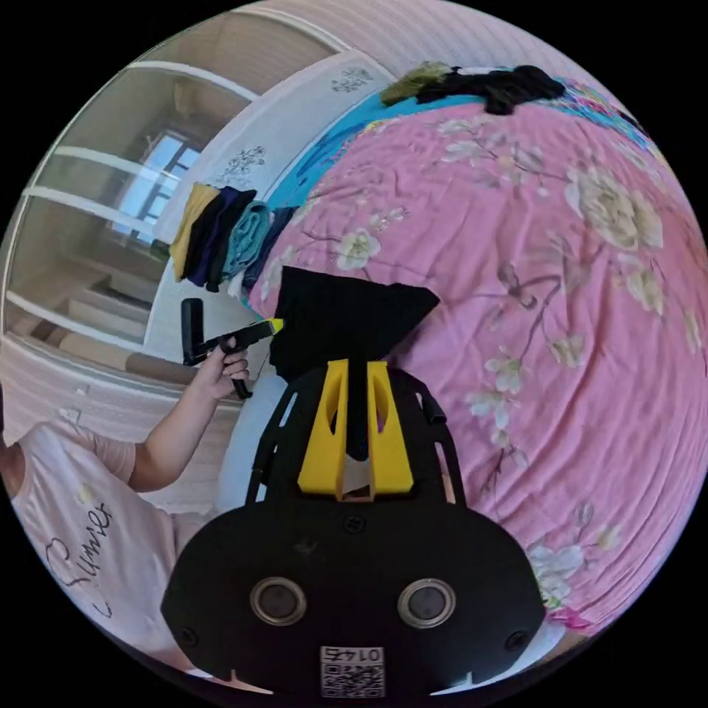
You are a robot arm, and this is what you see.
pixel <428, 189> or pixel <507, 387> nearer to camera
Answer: Pixel <507, 387>
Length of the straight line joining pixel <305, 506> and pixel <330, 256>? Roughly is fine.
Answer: 0.42m
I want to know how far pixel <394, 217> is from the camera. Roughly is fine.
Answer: 0.30m
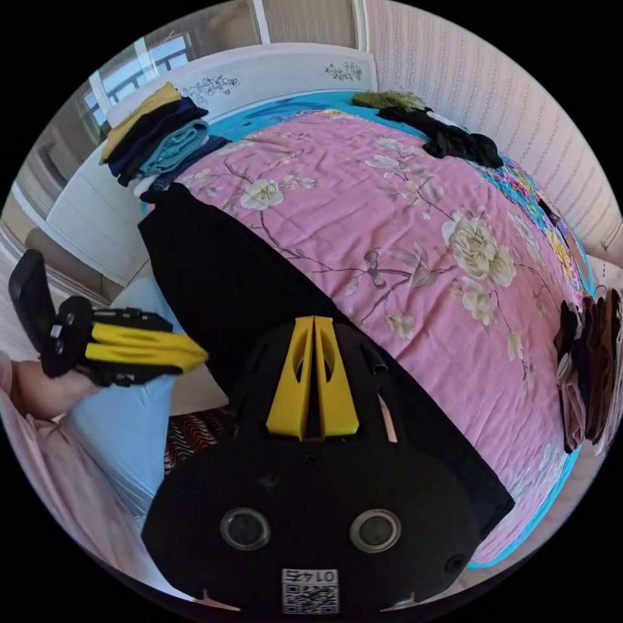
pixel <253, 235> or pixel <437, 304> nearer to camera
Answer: Pixel <437, 304>
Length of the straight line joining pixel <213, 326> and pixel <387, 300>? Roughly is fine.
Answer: 0.24m
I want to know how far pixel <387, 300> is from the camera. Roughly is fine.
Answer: 0.23m
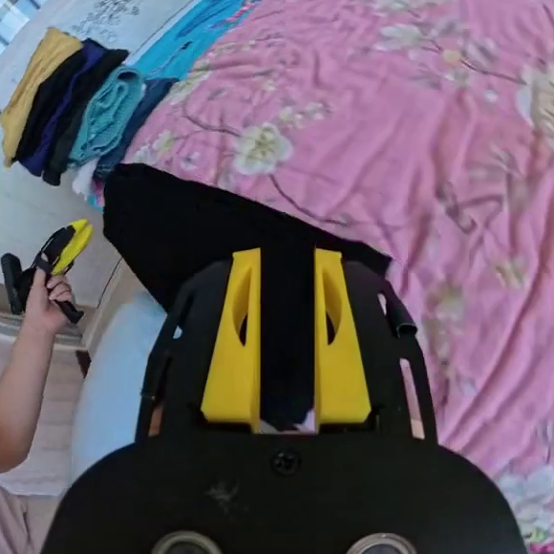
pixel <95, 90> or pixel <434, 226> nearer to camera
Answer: Pixel <434, 226>
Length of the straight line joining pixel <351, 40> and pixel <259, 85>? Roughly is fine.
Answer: 0.18m
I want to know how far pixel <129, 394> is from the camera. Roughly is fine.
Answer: 0.32m
